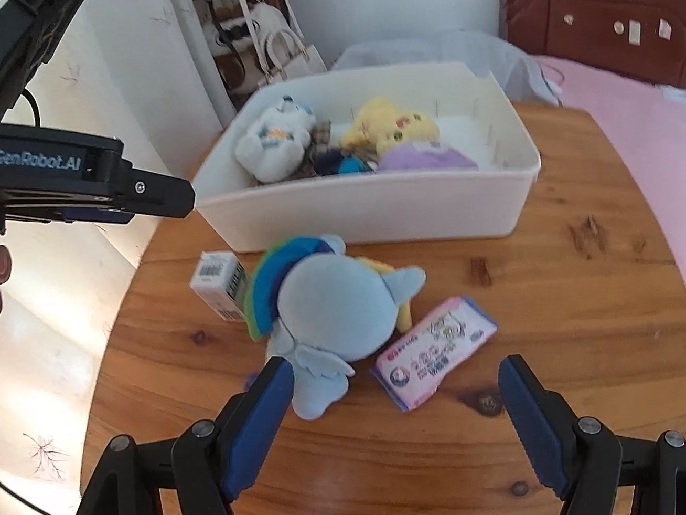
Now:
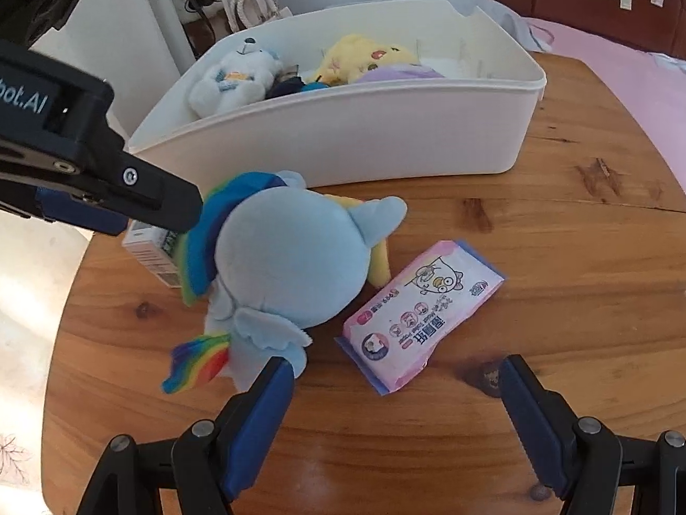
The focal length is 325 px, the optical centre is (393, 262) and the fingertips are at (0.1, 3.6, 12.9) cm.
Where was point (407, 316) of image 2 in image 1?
[423, 355]
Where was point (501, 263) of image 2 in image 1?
[497, 313]
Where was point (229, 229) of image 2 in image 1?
[289, 285]
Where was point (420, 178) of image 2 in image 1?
[437, 241]
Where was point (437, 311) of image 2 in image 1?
[445, 352]
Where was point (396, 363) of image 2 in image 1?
[414, 389]
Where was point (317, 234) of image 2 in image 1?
[361, 296]
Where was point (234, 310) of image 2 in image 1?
[295, 347]
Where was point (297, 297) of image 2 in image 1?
[343, 339]
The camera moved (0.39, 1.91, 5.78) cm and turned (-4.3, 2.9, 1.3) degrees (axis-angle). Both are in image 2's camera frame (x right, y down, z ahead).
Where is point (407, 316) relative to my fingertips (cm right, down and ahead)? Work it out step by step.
In image 1: (423, 355)
Lens distortion: too large to triangulate
Depth ≈ 14.7 cm
Right of the camera = (x − centre x) × depth ÷ focal length = (407 − 393) × 14.7 ÷ 325 = 0.6 cm
Down from the camera = (y − centre y) × depth ÷ focal length = (316 − 262) × 14.7 ÷ 325 = 2.4 cm
Offset = (right, down, depth) − fingertips = (0.6, 2.4, 14.7) − (0.1, 3.6, 12.9) = (0.5, -1.2, 1.8) cm
Between the fingers? no
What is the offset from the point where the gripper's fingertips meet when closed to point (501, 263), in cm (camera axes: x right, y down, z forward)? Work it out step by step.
In image 1: (497, 313)
Lens distortion: too large to triangulate
Depth ≈ 19.0 cm
Right of the camera ≈ 6.5 cm
Down from the camera ≈ 0.1 cm
Offset = (right, down, depth) − fingertips = (6.5, 0.1, 19.0) − (0.1, 3.6, 12.9) = (6.4, -3.5, 6.1) cm
Between the fingers? no
